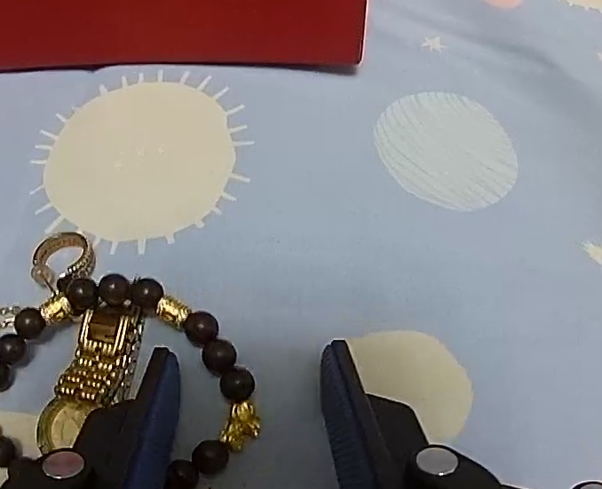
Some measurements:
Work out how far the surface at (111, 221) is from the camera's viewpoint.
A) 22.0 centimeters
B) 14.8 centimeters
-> B
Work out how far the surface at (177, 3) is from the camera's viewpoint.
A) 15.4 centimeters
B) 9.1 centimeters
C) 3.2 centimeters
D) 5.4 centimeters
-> A
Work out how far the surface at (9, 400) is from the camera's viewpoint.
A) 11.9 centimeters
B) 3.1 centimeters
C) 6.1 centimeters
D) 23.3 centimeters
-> A
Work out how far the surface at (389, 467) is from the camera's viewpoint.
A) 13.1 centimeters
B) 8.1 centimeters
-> B
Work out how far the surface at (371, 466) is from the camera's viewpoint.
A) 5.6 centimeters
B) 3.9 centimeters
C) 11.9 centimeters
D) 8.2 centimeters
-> D
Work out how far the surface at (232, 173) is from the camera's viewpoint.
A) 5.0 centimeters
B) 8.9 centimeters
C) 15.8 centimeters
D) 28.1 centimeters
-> C
